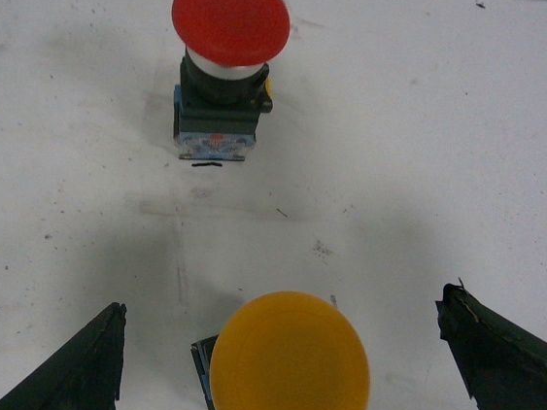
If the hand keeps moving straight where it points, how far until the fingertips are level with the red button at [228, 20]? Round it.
Estimated 6 centimetres.
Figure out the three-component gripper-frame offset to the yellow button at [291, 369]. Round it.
Should be 0 centimetres right, 0 centimetres down and 2 centimetres back.
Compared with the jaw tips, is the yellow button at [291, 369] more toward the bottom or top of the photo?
The yellow button at [291, 369] is nearer the bottom of the photo than the jaw tips.
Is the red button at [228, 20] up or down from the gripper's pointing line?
In the gripper's frame, the vertical direction toward the red button at [228, 20] is up.
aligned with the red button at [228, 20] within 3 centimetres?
Nope.
